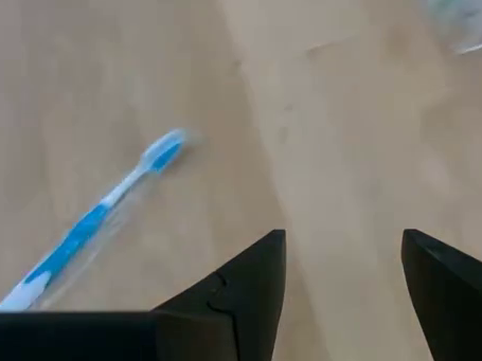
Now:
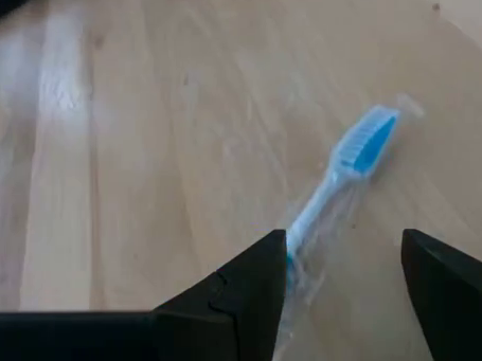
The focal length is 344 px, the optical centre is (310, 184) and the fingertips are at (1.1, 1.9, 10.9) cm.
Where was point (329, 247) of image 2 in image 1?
[130, 210]
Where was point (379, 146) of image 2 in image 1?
[168, 158]
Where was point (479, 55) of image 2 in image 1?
[245, 110]
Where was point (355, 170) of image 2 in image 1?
[153, 168]
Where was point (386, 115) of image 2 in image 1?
[176, 140]
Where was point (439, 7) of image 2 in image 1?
[240, 64]
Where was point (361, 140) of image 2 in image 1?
[158, 153]
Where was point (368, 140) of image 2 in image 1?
[161, 153]
